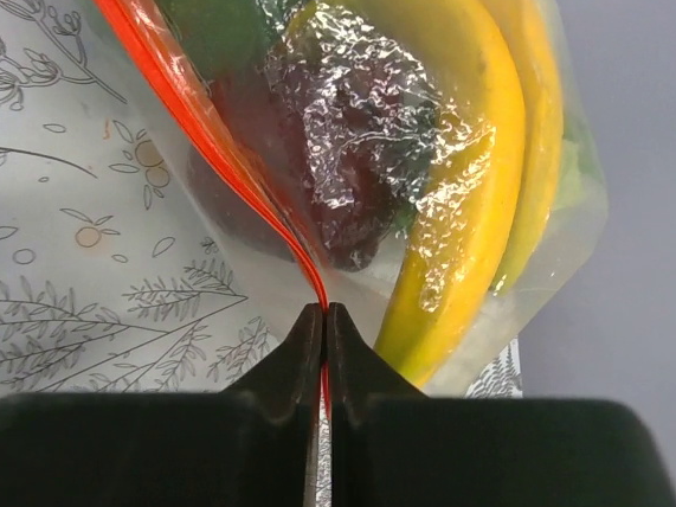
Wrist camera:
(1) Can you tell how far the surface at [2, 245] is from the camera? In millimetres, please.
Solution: 161
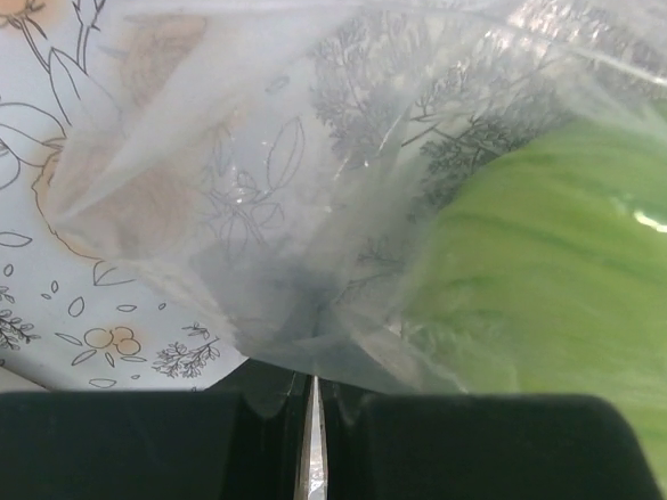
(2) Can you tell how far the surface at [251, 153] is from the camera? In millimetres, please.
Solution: 117
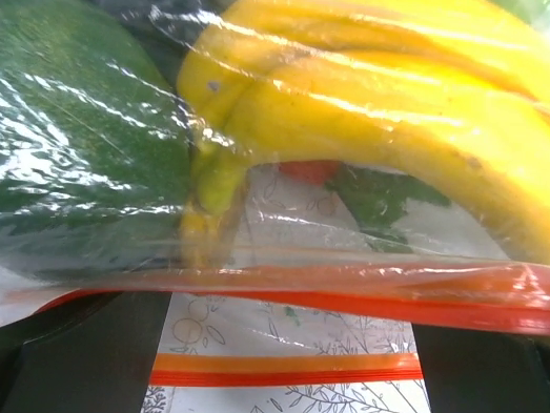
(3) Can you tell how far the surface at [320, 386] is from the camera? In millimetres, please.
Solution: 187
